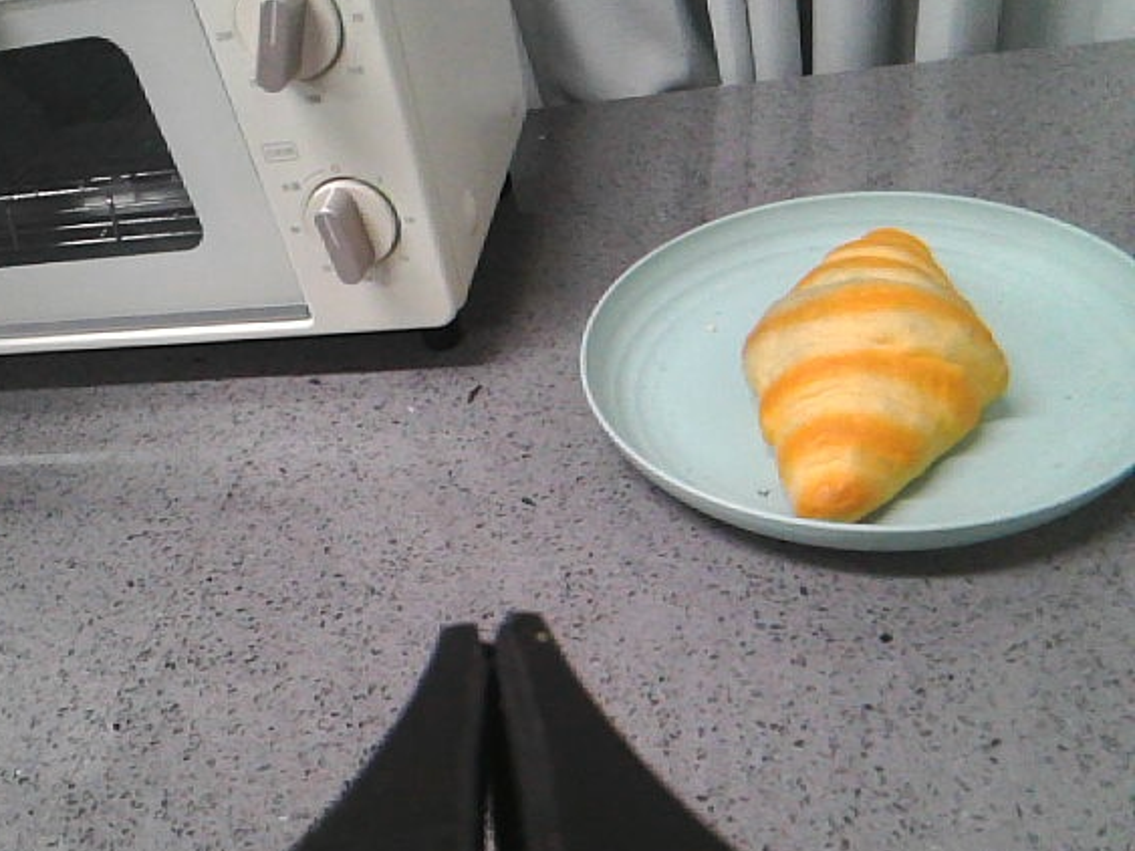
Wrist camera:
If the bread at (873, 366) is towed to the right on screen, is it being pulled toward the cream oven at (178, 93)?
No.
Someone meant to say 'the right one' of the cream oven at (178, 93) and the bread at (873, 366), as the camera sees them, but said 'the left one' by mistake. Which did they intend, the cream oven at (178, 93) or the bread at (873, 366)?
The bread.
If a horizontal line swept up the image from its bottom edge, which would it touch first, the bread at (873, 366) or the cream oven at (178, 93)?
The bread.
